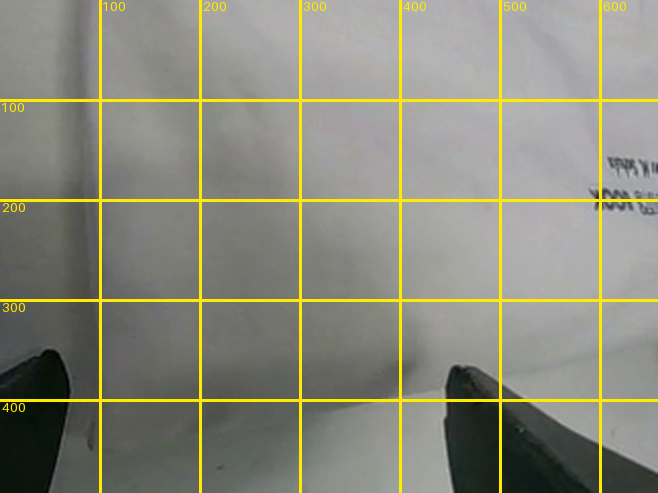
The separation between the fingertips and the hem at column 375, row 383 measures 1.2 in.
